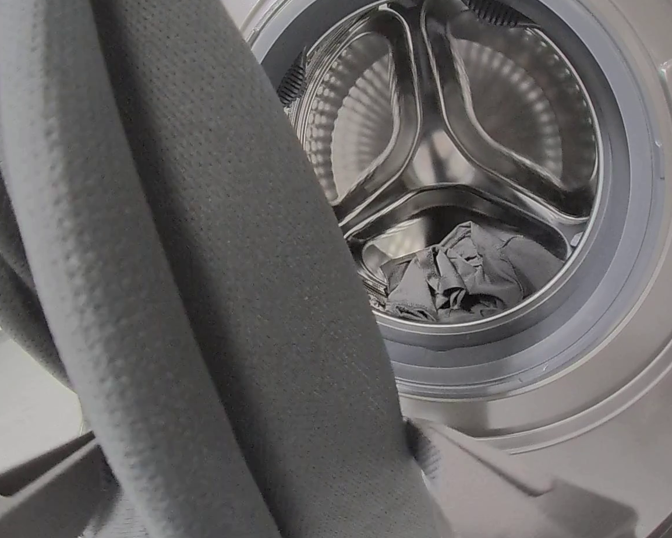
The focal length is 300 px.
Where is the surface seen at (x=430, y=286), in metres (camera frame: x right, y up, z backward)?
(0.122, -0.022, -0.393)

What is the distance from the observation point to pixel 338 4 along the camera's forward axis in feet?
0.58

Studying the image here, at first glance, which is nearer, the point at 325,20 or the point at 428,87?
the point at 325,20

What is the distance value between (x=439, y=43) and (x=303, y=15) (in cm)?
31.2

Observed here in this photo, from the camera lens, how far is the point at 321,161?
525mm

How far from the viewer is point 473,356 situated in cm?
24.7

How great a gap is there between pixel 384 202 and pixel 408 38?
0.855ft

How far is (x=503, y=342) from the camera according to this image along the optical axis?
0.25 metres

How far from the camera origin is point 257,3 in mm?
184

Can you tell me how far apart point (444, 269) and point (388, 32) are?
36.3 centimetres

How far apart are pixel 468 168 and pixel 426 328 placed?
10.32 inches

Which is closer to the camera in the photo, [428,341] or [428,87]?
[428,341]

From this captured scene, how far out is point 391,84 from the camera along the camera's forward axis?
430 millimetres

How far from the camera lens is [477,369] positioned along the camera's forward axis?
22.6cm

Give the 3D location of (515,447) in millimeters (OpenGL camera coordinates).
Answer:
(159, -148, -225)

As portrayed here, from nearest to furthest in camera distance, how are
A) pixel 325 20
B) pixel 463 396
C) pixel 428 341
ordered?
pixel 325 20, pixel 463 396, pixel 428 341

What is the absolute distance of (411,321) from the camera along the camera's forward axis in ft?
1.06

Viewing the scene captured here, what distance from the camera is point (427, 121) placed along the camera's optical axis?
0.42 metres

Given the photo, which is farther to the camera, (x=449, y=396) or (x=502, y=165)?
(x=502, y=165)

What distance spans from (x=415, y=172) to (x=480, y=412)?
0.35 m

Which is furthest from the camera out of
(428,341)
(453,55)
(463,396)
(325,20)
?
(453,55)

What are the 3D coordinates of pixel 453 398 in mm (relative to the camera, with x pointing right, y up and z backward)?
(100, -105, -238)

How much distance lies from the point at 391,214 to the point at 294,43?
34.2cm
